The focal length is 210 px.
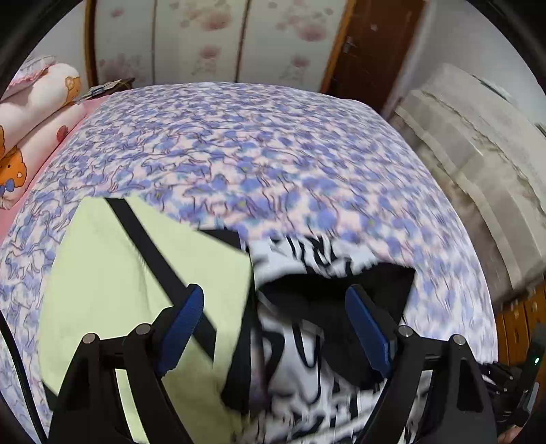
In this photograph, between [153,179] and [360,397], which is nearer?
[360,397]

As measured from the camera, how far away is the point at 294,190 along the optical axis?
0.419 metres

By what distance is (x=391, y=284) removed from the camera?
0.858 ft

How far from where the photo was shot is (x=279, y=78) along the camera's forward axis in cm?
133.5

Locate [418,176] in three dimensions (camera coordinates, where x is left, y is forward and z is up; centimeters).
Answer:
(-49.4, 56.4, 18.6)

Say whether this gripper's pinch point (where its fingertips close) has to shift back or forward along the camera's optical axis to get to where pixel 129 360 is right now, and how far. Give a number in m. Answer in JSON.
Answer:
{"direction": "back", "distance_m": 0.078}

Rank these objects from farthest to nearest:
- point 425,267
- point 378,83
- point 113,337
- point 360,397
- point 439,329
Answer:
1. point 378,83
2. point 425,267
3. point 439,329
4. point 360,397
5. point 113,337

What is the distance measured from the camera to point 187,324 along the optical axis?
8.6 centimetres

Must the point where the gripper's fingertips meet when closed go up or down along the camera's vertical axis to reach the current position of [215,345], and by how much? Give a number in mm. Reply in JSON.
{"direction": "down", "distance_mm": 67}

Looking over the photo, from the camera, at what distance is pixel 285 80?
4.439ft

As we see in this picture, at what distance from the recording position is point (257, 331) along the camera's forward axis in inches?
7.69

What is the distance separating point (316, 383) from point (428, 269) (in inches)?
13.81

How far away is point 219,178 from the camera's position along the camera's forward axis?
40.5cm

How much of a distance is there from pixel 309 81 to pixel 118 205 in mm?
1713

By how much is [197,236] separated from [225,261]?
0.047m

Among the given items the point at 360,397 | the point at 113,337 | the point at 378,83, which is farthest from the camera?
the point at 378,83

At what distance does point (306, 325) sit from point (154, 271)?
0.172 meters

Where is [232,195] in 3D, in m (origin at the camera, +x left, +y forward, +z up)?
(0.073, 0.382, 0.066)

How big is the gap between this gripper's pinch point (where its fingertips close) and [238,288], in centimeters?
8.4

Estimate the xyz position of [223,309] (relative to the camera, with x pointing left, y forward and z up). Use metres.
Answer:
(0.046, 0.187, -0.074)

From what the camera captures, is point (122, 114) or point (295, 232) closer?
point (295, 232)

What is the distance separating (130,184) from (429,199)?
0.791 metres

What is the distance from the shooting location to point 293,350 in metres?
0.196

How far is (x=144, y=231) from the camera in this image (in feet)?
0.731

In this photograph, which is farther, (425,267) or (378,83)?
(378,83)

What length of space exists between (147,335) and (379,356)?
0.308 feet

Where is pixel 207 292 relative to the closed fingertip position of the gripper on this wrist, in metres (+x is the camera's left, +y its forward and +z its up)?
(0.063, 0.064, -0.025)
